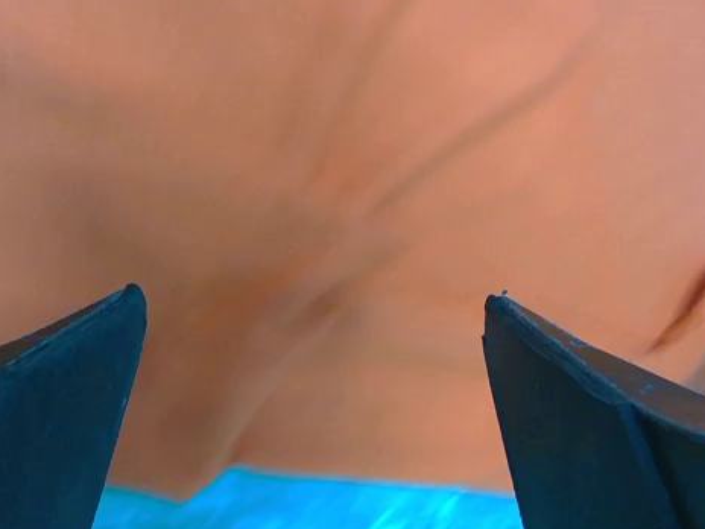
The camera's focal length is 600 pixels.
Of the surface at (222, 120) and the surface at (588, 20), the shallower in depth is the surface at (222, 120).
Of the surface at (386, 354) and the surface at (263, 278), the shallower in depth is the surface at (263, 278).
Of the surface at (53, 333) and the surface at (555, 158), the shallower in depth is the surface at (53, 333).
